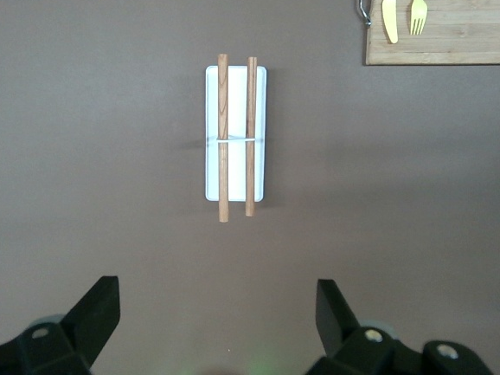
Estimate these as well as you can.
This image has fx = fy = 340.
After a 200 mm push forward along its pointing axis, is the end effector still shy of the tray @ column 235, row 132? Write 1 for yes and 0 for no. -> 1
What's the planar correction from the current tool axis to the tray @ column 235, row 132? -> right: 3 mm; up: 90 mm
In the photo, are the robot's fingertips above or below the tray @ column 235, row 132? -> below
